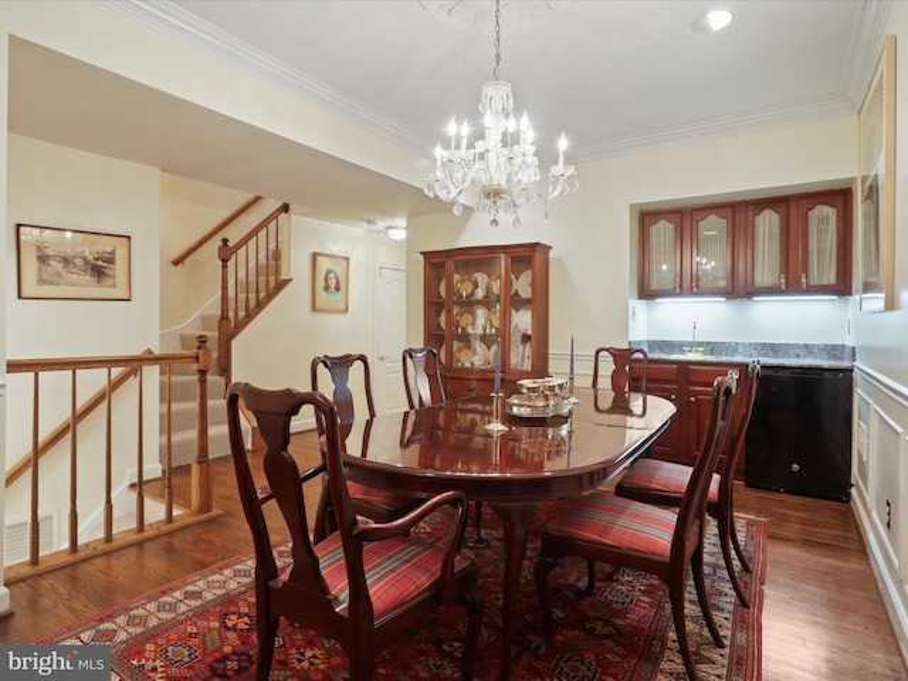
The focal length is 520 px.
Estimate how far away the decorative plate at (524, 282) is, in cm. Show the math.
Opposite edges: (525, 270), (525, 298)
Physical size ~ 25.7 cm
Size in the image = 298 - 270 = 28 px
Depth = focal length * physical size / size in the image = 520 * 25.7 / 28 = 477.3 cm
